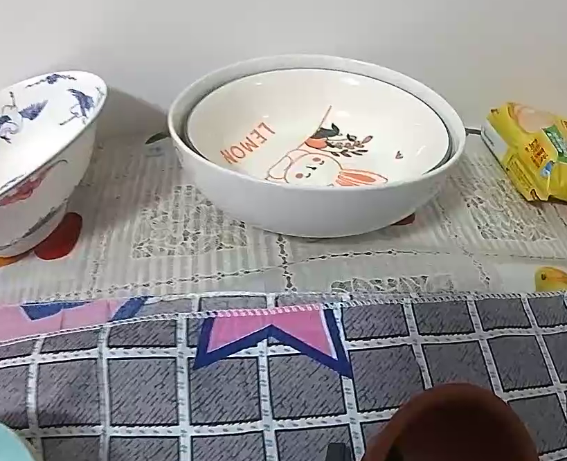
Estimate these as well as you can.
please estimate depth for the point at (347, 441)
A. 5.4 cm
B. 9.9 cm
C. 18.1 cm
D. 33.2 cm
C
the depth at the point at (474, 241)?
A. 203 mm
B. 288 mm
B
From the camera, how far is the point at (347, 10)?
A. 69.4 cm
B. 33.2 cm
B
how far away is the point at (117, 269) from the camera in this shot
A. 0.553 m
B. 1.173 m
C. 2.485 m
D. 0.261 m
D
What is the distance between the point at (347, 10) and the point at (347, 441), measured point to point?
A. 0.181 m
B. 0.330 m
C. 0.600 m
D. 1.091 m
B
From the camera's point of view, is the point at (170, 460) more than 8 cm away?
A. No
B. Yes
B
